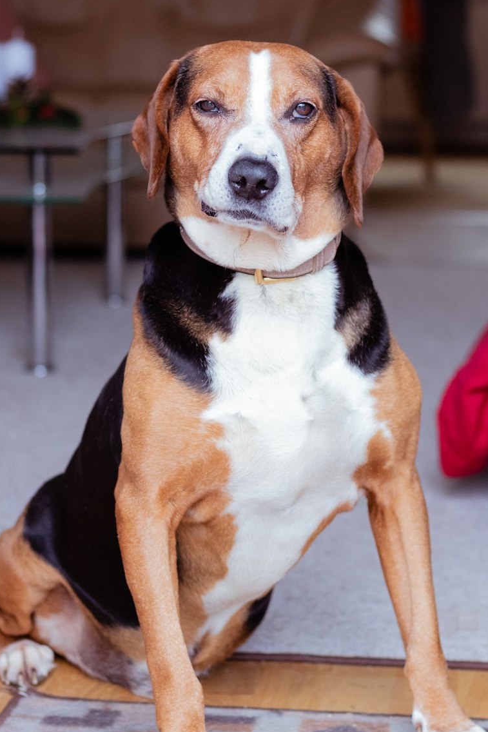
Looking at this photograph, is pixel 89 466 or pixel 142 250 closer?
pixel 89 466

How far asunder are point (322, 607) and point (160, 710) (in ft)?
2.27

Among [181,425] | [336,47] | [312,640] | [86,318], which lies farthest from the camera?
[336,47]

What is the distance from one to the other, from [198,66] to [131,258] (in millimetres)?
3575

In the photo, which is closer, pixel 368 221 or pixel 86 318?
pixel 86 318

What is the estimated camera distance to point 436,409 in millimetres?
3312

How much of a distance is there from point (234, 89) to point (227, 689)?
95cm

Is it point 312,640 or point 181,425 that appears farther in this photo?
point 312,640

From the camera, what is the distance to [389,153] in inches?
344

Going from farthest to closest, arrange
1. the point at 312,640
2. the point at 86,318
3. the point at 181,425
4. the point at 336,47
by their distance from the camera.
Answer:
the point at 336,47 > the point at 86,318 > the point at 312,640 > the point at 181,425

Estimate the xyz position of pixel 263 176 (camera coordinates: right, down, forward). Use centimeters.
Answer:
(2, -24, 151)

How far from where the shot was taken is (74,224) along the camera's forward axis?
507 centimetres

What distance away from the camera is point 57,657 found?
2.02m

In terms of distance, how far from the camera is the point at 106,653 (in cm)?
189

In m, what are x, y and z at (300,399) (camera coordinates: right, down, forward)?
(0.08, 0.05, 1.61)

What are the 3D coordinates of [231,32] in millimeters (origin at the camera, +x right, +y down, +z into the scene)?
(-64, -1663, 5935)

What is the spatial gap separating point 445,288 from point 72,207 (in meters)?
1.61

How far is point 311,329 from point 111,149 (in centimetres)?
289

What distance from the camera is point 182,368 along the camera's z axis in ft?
5.27

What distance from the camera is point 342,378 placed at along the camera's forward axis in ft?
5.35

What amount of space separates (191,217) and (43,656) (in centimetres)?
78

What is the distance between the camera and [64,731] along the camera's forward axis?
1760 mm

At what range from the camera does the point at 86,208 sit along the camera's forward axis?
16.5 ft
